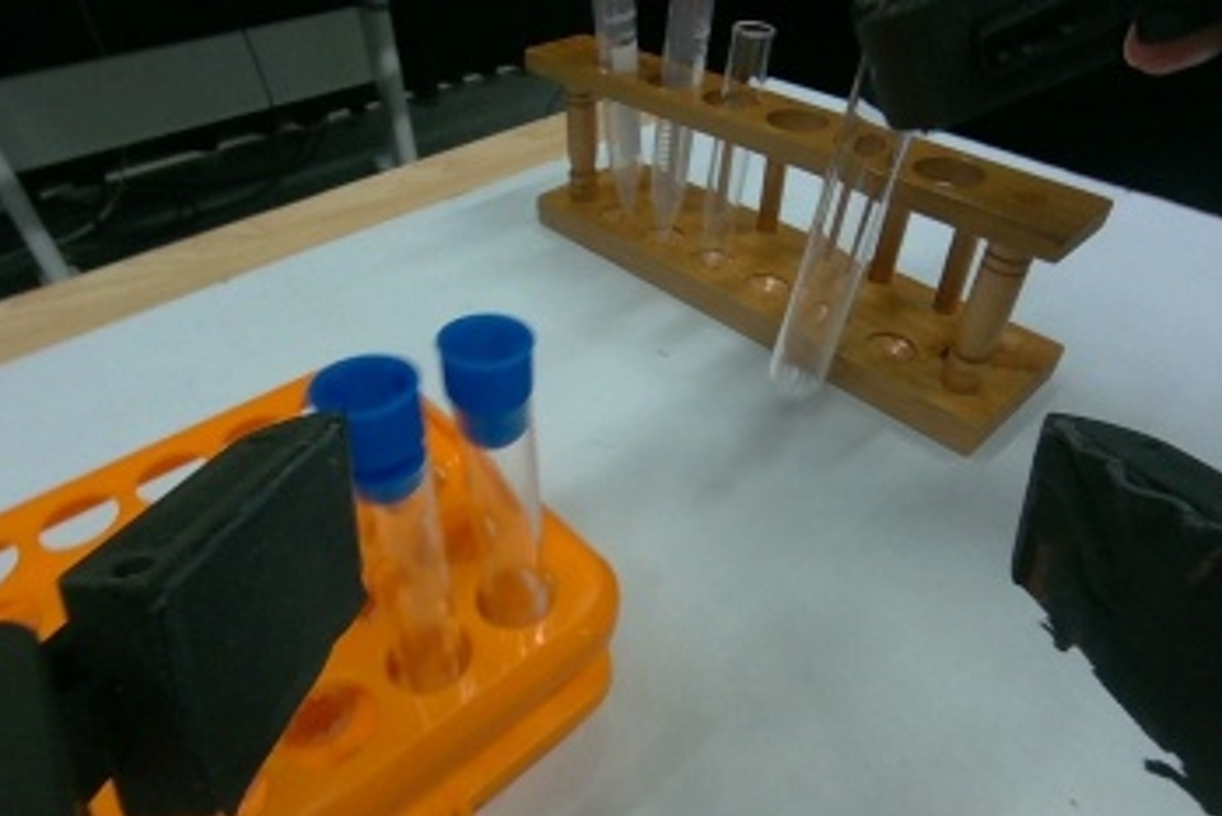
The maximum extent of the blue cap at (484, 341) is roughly 2 centimeters.
